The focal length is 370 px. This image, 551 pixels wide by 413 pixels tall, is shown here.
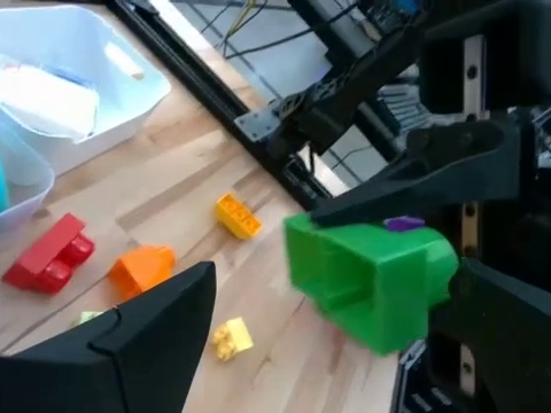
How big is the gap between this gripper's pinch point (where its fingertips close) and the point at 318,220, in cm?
2.6

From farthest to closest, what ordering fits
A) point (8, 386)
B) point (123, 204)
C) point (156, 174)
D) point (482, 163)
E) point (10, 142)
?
point (156, 174) > point (123, 204) > point (10, 142) > point (482, 163) > point (8, 386)

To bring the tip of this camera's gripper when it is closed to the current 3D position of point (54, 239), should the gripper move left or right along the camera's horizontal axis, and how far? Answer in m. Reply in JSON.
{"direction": "left", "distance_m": 0.198}

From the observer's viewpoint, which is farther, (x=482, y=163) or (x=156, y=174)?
(x=156, y=174)

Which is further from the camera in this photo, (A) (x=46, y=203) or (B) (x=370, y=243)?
(A) (x=46, y=203)

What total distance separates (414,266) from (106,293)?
31.8 centimetres

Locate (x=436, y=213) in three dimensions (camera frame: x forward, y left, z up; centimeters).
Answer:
(17.3, -7.7, -0.4)

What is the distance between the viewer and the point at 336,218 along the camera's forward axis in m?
0.129

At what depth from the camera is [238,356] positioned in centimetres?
39.0

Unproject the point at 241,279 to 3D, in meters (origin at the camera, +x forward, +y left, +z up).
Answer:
(0.455, 0.040, -0.089)

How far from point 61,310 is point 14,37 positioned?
0.277 metres

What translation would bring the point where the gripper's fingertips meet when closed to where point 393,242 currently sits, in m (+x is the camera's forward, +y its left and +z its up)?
(0.002, -0.019, 0.009)

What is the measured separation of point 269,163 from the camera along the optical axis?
0.624m

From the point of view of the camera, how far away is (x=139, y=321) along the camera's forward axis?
70 mm

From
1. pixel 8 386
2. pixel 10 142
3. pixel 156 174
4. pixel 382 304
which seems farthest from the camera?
pixel 156 174

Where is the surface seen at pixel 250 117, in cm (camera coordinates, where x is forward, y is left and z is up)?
(64.1, 4.1, 15.2)

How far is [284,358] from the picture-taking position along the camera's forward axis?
424mm

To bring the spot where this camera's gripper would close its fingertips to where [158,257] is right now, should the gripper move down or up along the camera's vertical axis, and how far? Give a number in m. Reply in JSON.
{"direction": "down", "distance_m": 0.029}

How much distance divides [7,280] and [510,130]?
355 millimetres

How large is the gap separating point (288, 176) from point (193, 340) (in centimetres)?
54.6

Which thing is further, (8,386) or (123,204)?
(123,204)

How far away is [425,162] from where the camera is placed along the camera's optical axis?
0.532 feet

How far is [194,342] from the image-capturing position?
92mm

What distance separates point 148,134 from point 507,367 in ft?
1.623

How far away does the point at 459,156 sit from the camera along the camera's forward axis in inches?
5.73

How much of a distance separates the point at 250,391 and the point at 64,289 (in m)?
0.199

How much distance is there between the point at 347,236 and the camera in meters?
0.118
